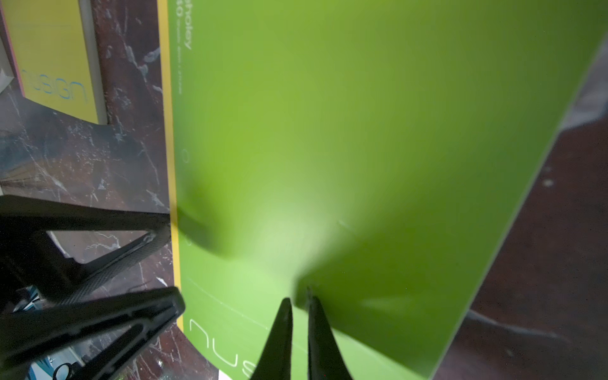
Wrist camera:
Q1. I'm trying to tell which is farther from the camera, pixel (429, 36) or pixel (209, 263).
A1. Pixel (209, 263).

Q2. I'm trying to tell which is farther from the camera, pixel (146, 56) or pixel (416, 98).
A2. Pixel (146, 56).

Q3. Report the depth value at pixel (412, 232). Answer in cm.
A3. 7.4cm.

Q4. From pixel (429, 36), how far is pixel (146, 56) (cm)?
A4. 13.8cm.

Q5. What's the depth of pixel (407, 249) in this frame (cm)?
A5. 7.6cm.

Q6. How far apart, point to point, are pixel (209, 263) and pixel (407, 249) (cm)?
A6. 11.2cm.

